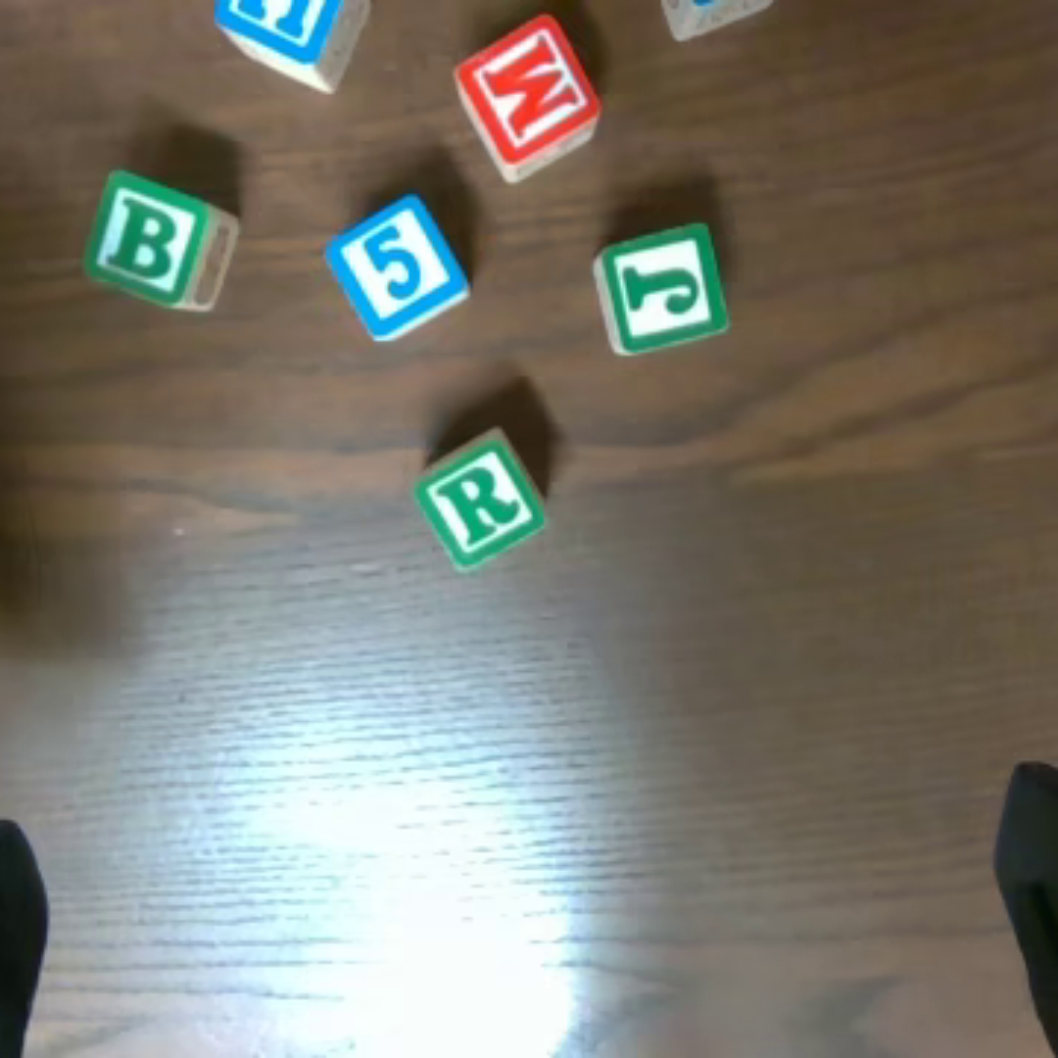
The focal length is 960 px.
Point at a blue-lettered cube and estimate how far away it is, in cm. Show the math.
Position in the image: (389, 260)
Endpoints: (368, 221), (425, 318)
Apparent size = √((425 − 368)² + (318 − 221)²) = 113 px
Real size ≈ 3.0 cm
Distance from the camera = focal length × real size / apparent size = 960 × 3.0 / 113 = 25.5 cm
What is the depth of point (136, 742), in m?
0.325
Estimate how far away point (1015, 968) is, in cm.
33.3
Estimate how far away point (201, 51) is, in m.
0.283
